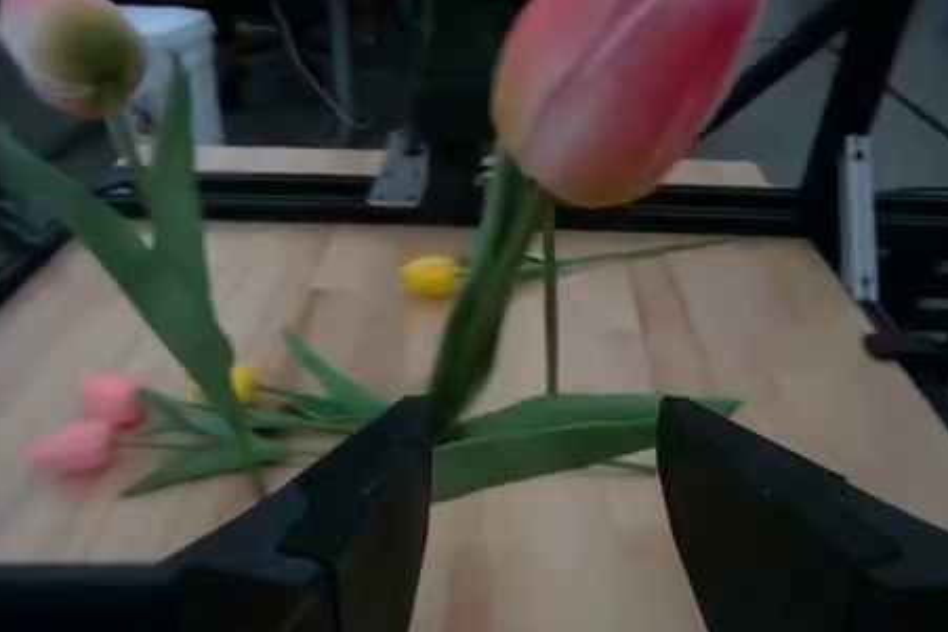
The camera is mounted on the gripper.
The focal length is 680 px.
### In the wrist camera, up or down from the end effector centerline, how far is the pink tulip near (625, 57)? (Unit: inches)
up 2.2

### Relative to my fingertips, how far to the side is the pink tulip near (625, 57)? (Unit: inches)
right 0.3

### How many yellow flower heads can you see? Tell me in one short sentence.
There are two yellow flower heads.

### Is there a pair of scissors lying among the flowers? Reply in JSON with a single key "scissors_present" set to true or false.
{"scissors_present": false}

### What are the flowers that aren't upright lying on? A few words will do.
a light wooden tabletop

